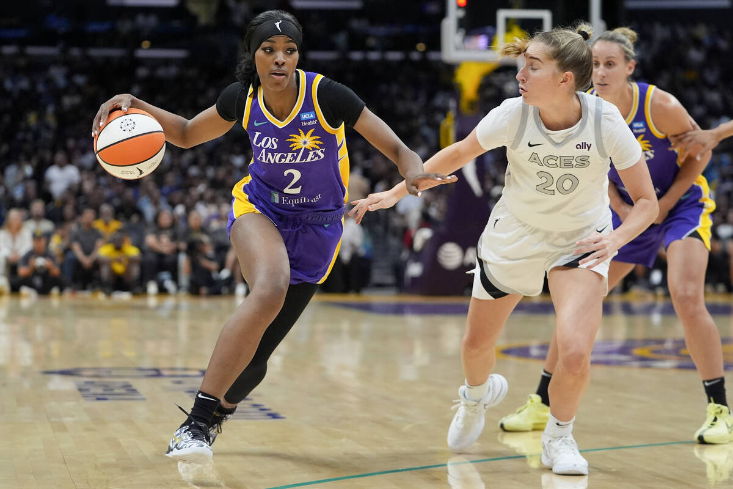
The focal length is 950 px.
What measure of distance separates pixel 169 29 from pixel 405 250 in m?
11.5

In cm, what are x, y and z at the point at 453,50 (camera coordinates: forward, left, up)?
(1276, -117, 261)

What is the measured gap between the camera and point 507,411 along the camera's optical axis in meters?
5.52

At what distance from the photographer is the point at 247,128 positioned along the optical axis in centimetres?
431

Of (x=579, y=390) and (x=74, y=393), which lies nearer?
(x=579, y=390)

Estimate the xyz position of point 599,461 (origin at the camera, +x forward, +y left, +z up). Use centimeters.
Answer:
(424, -104, -97)

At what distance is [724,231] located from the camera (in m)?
16.7

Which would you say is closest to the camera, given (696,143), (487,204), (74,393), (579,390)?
(579,390)

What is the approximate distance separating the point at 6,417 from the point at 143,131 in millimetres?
1853

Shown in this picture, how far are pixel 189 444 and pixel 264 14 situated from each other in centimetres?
190

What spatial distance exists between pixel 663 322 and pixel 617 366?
13.3ft

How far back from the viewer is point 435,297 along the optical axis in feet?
48.2

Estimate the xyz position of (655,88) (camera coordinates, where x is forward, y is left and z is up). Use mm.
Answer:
(5082, -1550, 833)

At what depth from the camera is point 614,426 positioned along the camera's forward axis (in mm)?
5121

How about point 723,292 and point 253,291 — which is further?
point 723,292

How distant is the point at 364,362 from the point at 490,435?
9.27 ft

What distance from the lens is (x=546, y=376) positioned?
5172 millimetres

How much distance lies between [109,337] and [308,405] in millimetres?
4003

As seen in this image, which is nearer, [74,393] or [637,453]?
[637,453]

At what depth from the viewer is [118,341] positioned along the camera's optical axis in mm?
8742

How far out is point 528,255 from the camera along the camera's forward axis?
4203 millimetres

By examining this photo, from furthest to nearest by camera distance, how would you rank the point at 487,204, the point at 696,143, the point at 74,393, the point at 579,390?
the point at 487,204 → the point at 74,393 → the point at 696,143 → the point at 579,390

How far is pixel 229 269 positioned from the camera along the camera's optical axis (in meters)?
15.0
